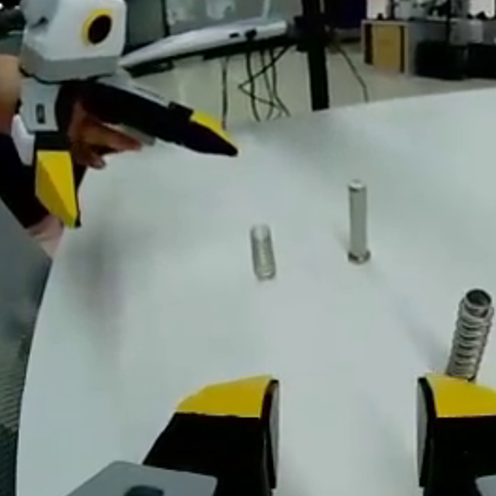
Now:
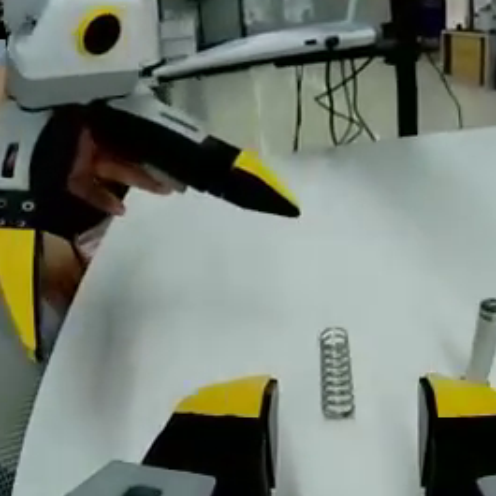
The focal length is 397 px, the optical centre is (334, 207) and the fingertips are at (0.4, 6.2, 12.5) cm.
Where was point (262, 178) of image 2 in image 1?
[207, 132]
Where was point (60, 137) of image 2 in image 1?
[65, 104]
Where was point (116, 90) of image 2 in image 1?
[106, 70]
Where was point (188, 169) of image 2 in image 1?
[156, 125]
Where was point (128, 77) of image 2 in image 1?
[114, 61]
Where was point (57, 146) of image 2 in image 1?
[63, 111]
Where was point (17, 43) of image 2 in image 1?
[36, 35]
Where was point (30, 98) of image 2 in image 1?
[48, 74]
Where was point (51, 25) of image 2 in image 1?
[63, 22]
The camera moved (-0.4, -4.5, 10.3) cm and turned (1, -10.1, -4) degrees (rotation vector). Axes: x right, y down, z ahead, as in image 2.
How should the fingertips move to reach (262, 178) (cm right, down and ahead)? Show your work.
Same point in image 1: (207, 132)
Lens distortion: too large to triangulate
Depth ≈ 22.0 cm
Right of the camera = (x − centre x) × depth / focal length = (262 − 334) × 22.0 / 397 = -4.0 cm
Down from the camera = (y − centre y) × depth / focal length = (178 − 207) × 22.0 / 397 = -1.6 cm
From the fingertips = (right, down, depth) − fingertips = (-4.0, -1.6, 22.0) − (0.4, 6.2, 12.5) = (-4.4, -7.8, 9.5) cm
Would closing now pinch that exact spot? no
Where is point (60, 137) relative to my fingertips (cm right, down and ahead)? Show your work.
Same point in image 1: (65, 104)
Lens distortion: too large to triangulate
Depth ≈ 17.4 cm
Right of the camera ≈ -14.7 cm
Down from the camera ≈ -3.7 cm
From the fingertips = (right, down, depth) − fingertips = (-14.7, -3.7, 17.4) − (0.4, 6.2, 12.5) = (-15.1, -9.9, 4.9) cm
Would closing now pinch that exact spot? no
